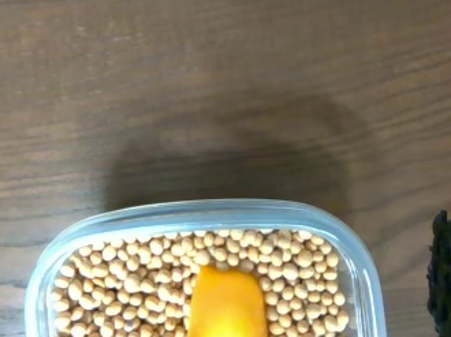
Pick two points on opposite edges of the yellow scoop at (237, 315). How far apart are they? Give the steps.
Real span ≈ 3.3 cm
Endpoints: (190, 315), (264, 315)
Apparent span = 264 - 190 = 74 px
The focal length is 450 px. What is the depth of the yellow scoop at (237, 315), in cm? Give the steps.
Distance from the camera = focal length · real span / apparent span = 450 · 3.3 / 74 = 20.1 cm
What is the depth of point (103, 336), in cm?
21.0
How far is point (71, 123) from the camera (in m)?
0.272
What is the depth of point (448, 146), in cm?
25.9
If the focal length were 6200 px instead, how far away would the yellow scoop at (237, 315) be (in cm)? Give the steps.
Distance from the camera = focal length · real span / apparent span = 6200 · 3.3 / 74 = 276.5 cm
